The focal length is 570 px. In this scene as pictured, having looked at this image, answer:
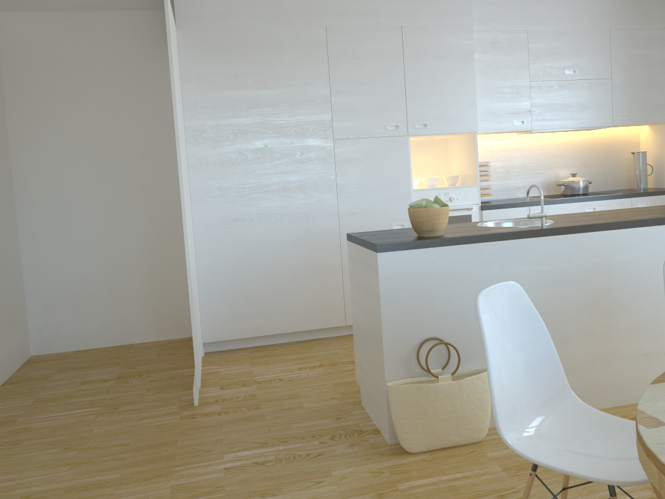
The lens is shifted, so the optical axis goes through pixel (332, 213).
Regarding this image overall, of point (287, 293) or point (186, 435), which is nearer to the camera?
point (186, 435)

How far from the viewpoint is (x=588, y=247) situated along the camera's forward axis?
2870mm

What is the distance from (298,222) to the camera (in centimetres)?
438

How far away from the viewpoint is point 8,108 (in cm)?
447

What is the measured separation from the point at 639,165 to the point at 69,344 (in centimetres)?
528

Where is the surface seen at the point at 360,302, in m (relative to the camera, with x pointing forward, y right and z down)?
(3.04, 0.15, 0.47)

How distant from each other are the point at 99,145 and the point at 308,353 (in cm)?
236

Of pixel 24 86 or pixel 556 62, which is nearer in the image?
pixel 24 86

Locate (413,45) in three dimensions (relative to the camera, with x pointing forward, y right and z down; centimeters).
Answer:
(450, 63, -131)

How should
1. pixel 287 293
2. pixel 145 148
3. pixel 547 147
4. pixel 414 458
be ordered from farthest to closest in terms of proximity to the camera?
pixel 547 147, pixel 145 148, pixel 287 293, pixel 414 458

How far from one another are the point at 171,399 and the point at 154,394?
16cm

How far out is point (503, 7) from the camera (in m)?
4.85

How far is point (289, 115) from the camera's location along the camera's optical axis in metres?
4.32

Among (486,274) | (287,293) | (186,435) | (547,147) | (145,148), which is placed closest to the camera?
(486,274)

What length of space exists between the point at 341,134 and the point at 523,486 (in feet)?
9.22

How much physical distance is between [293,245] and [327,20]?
1721 mm

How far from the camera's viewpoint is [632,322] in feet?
9.67

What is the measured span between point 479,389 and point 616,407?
2.79ft

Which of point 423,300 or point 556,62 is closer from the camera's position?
point 423,300

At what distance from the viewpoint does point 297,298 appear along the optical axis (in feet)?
14.5

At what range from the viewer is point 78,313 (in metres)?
4.66

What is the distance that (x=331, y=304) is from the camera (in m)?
4.47

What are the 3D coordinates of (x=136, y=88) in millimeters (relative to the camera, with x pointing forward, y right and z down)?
(4660, -1593, -1009)
